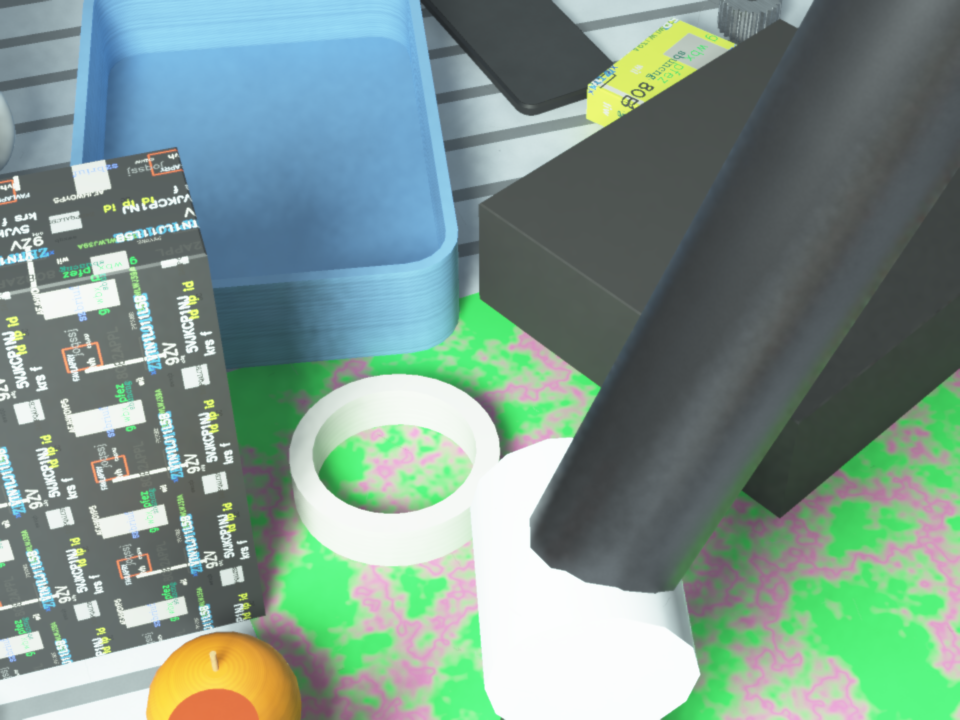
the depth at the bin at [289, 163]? 0.956 meters
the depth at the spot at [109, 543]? 0.677 meters
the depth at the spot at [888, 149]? 0.387 meters
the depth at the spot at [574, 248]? 0.810 meters
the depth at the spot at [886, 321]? 0.774 meters
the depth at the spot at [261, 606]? 0.735 meters
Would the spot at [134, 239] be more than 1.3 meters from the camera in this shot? no
